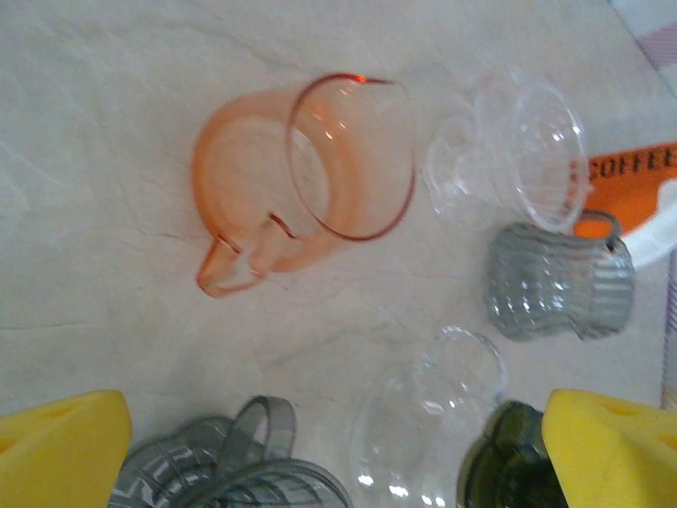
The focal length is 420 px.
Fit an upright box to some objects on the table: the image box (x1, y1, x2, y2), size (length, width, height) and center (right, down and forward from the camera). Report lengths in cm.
orange glass mug: [193, 73, 415, 297]; [20.4, 11.3, 7.2]; [0.3, -5.6, 24.3] cm

